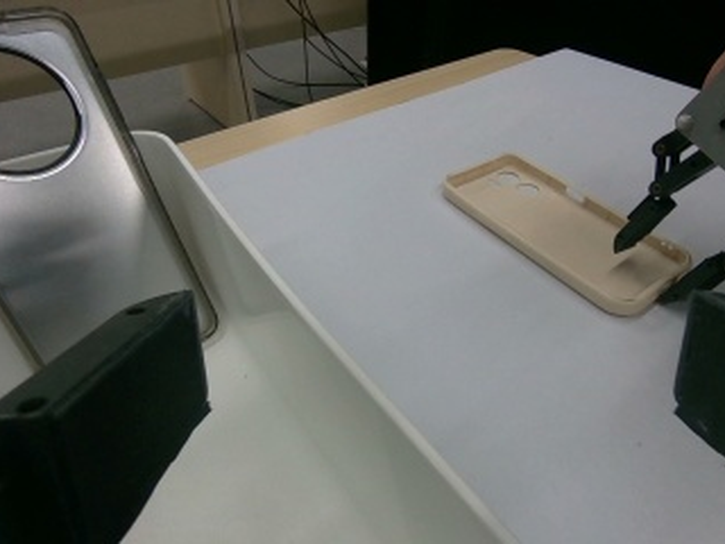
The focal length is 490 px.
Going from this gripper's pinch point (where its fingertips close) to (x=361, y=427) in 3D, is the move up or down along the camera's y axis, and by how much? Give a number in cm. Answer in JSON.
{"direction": "down", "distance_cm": 4.0}

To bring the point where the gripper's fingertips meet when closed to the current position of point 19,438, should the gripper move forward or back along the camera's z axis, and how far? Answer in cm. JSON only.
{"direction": "back", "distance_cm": 5.3}

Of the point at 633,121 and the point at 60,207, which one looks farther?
the point at 633,121

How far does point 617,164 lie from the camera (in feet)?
1.327

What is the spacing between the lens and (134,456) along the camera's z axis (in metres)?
0.075

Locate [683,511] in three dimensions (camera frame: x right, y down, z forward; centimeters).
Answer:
(13.5, 10.1, 19.5)

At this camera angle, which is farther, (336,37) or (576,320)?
(336,37)

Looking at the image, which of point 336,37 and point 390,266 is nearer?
point 390,266

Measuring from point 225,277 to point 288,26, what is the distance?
1.646 meters

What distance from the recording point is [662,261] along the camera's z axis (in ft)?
1.022

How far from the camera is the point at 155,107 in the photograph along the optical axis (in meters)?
2.088

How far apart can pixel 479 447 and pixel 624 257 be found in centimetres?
17.9

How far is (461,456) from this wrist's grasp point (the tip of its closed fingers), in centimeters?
13.2

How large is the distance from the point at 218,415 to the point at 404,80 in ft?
1.596

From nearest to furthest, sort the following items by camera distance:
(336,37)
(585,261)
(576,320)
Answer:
(576,320) → (585,261) → (336,37)

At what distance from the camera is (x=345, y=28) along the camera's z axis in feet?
5.713

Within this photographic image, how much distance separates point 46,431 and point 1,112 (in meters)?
2.559

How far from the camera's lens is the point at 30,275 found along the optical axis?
8.92 inches

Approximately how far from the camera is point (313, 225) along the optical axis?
1.146 feet

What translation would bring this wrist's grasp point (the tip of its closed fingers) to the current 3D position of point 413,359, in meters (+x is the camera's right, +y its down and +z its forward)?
(0.009, 0.039, 0.147)

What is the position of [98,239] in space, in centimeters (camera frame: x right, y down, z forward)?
(-12.3, -1.5, 24.0)

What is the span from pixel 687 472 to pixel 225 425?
0.211 metres

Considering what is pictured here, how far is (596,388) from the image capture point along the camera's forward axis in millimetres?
242

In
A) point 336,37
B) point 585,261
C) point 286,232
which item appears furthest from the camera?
point 336,37

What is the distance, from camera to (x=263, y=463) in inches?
8.59

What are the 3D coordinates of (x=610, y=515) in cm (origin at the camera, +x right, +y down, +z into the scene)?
(10.3, 10.1, 19.5)

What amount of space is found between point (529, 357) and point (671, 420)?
0.240 ft
